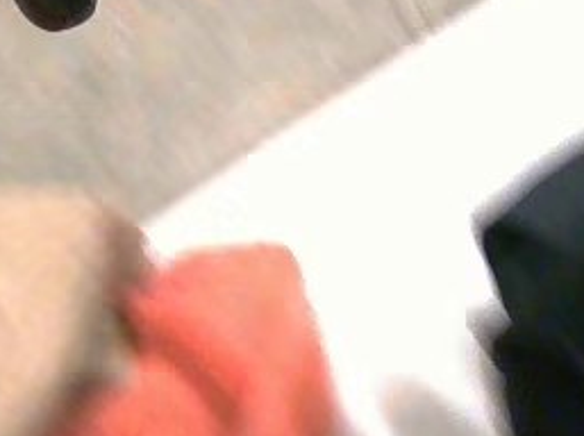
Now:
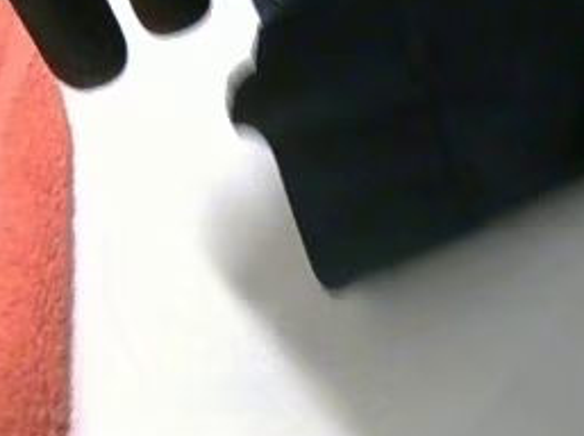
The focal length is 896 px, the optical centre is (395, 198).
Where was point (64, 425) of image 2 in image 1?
out of view
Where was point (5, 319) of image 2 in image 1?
out of view
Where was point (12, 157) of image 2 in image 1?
[282, 433]
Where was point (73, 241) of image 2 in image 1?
out of view
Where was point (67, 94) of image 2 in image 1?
[336, 368]
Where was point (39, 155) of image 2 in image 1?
out of view
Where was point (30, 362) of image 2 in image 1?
out of view
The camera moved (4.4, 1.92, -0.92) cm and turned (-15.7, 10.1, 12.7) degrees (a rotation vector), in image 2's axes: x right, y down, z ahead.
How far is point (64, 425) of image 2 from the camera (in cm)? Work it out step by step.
In image 1: out of view, so can't triangulate
Depth by eye ~ 20.0 cm
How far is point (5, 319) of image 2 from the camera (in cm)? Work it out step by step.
In image 1: out of view, so can't triangulate
Depth by eye ~ 21.6 cm
